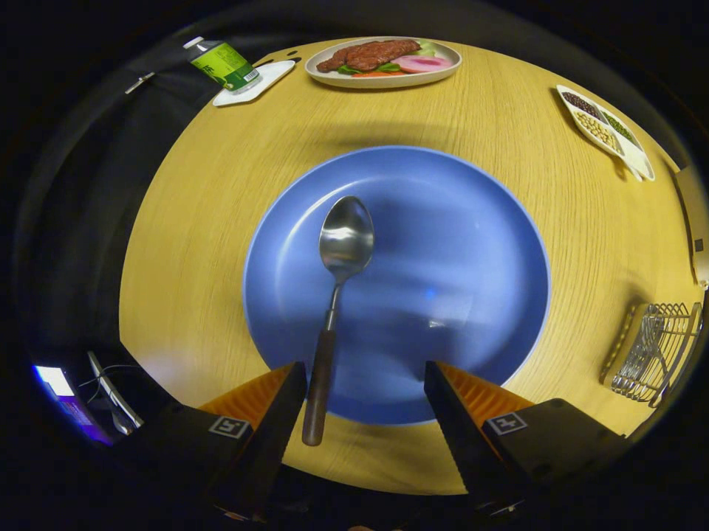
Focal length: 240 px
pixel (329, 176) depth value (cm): 16.6
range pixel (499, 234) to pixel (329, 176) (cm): 12.9
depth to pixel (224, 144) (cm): 24.6
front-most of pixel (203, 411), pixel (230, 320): pixel (203, 411)
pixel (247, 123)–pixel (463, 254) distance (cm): 31.6
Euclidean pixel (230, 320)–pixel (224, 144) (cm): 25.2
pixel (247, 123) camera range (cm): 24.4
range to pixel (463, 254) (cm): 15.2
